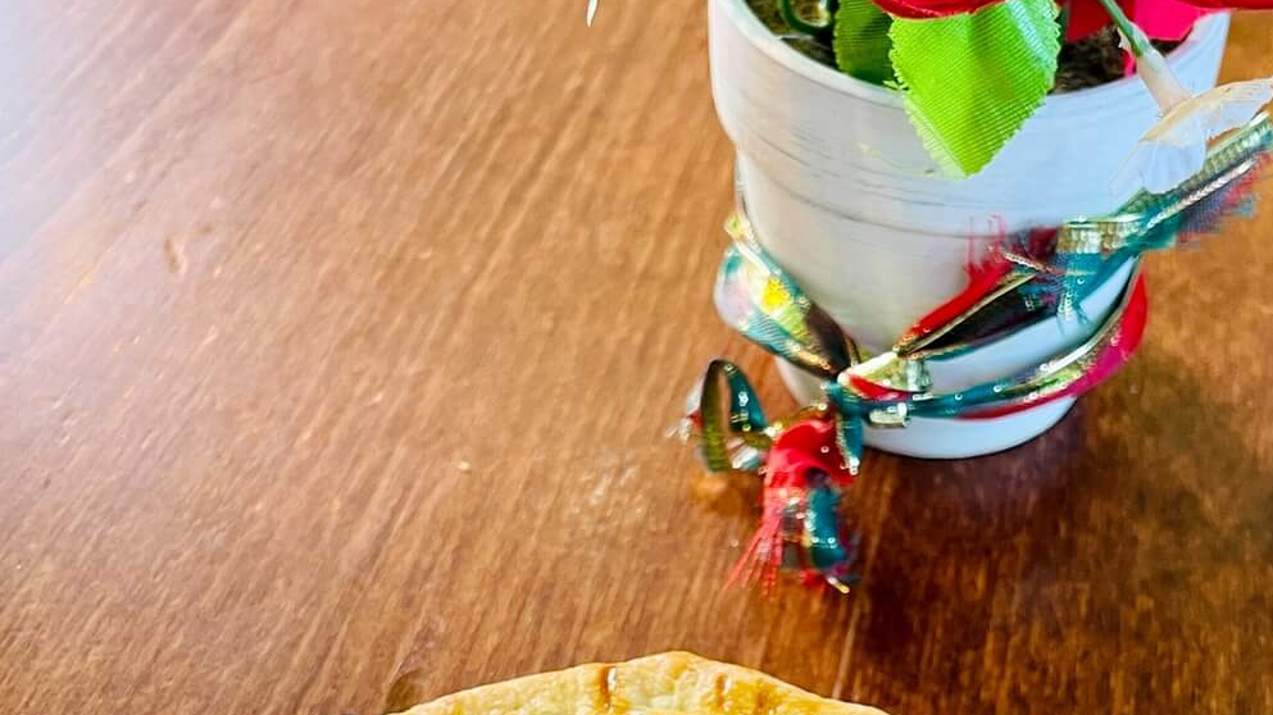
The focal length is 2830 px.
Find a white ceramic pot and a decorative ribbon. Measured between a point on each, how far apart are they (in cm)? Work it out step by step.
White ceramic pot: pixel (908, 200), depth ≈ 46.3 cm
Decorative ribbon: pixel (903, 370), depth ≈ 48.5 cm
Difference in the image plane ≈ 2.6 cm
Depth difference = 48.5 - 46.3 = 2.2 cm
Total distance = sqrt(difference in the image plane^2 + depth difference^2) = sqrt(2.6^2 + 2.2^2) = 3.4 cm
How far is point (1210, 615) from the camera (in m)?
0.494
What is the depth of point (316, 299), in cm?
54.8
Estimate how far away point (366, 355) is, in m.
0.538
